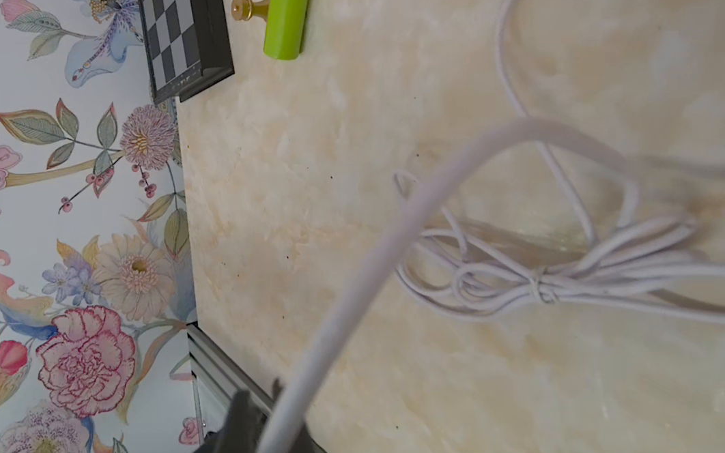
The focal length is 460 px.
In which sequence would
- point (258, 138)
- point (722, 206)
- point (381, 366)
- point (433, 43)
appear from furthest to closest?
point (258, 138)
point (381, 366)
point (433, 43)
point (722, 206)

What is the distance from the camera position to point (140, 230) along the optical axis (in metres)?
0.635

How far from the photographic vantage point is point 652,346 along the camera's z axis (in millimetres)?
234

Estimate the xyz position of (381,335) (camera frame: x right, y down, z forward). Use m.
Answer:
(0.010, 0.072, 0.361)

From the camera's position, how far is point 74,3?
51.8 centimetres

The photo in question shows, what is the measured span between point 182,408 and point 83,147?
42.5 centimetres

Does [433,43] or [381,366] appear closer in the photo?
[433,43]

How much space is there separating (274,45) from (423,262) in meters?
0.185

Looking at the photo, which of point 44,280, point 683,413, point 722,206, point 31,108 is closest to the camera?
point 722,206

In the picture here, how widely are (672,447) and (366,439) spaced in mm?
220

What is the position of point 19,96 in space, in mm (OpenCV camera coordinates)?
(-436, -152, 492)

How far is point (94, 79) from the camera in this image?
1.811 feet

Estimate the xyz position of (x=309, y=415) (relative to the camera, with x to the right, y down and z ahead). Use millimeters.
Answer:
(-56, 167, 466)

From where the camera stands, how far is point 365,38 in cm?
30.4

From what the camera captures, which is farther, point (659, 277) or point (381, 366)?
point (381, 366)

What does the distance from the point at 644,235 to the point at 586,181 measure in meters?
0.029

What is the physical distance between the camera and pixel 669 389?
0.234 meters

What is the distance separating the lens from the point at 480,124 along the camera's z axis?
262 millimetres

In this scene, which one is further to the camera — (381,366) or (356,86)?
(381,366)

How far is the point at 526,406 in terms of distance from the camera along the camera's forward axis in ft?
0.938

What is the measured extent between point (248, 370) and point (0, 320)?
0.330 metres

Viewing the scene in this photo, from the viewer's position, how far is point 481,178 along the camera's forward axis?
269 mm

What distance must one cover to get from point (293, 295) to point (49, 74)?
1.389 feet
